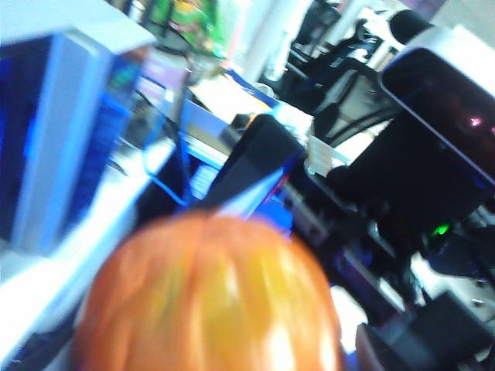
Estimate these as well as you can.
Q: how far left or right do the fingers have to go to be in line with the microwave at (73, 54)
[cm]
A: In the left-right direction, the microwave at (73, 54) is displaced from the claw by 11.8 centimeters to the left.
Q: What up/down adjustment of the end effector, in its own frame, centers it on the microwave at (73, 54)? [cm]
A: The up/down offset of the microwave at (73, 54) from the tool axis, in the gripper's own frame, is 4.1 centimeters up.
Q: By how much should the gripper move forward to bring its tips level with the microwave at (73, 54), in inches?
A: Measured along the approach axis, the fingertips are short of the microwave at (73, 54) by 7.5 inches.
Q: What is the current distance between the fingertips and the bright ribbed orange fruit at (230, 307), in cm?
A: The bright ribbed orange fruit at (230, 307) is located 1.3 centimeters from the end effector's fingertips.
